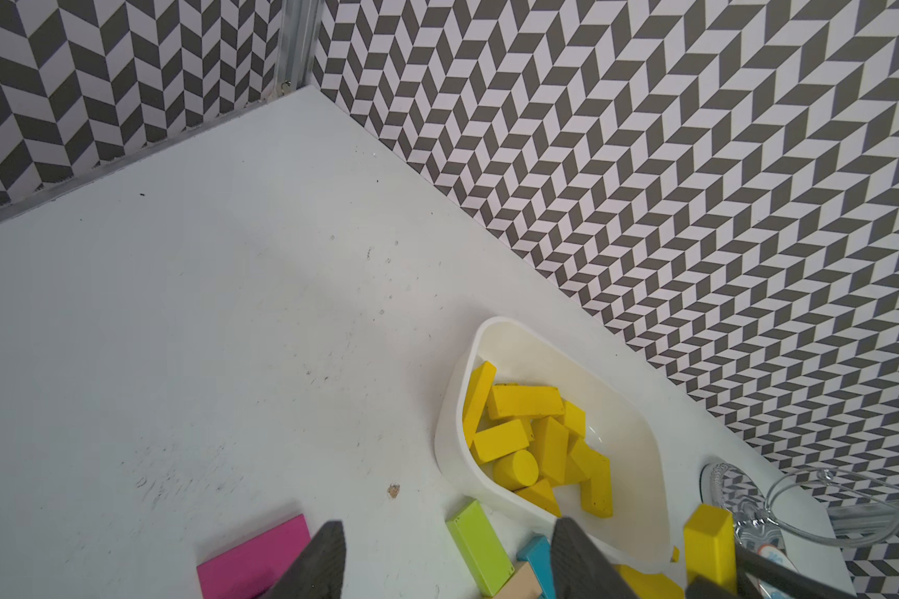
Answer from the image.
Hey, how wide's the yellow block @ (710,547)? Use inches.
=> 1.0in
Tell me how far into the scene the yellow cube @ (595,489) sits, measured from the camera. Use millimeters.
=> 376mm
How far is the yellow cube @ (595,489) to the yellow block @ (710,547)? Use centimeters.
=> 20.9cm
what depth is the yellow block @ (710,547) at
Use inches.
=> 7.0in
